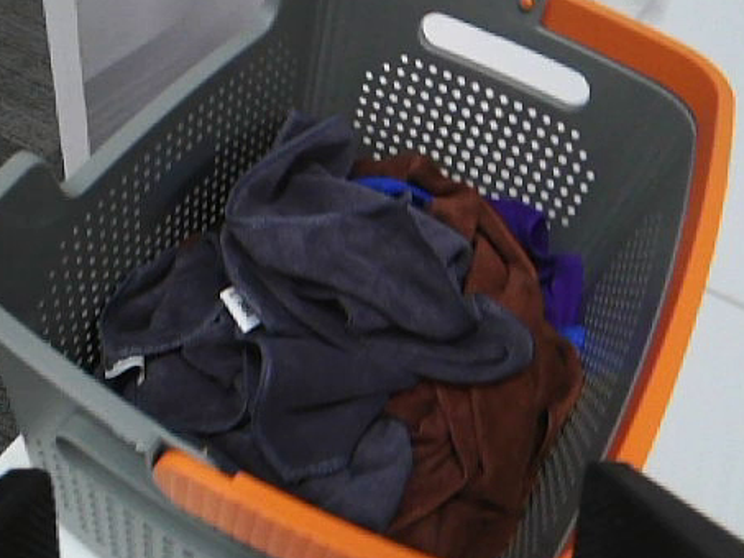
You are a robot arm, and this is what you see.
How far ahead of the fingertips, along the approach axis, is the towel near column 335, row 306? No need to be exact. -> 31 cm
How far does the hand need to go straight ahead to be even with the rust-brown cloth near column 482, row 427? No need to be exact. -> 27 cm
From the fingertips, how far forward (along the gripper axis) is the small white tag near column 238, row 309? No need to be exact. -> 31 cm
After going 7 cm forward, am I still short of the grey basket near column 105, row 494? True or false? -> true
The towel near column 335, row 306, relative to the gripper: left side or right side? -> right
Which way to the small white tag near column 238, row 309 from the tool tip, left or right? -> left
left/right distance from the fingertips to the grey basket near column 105, row 494
No need to be exact. -> left: 8 cm
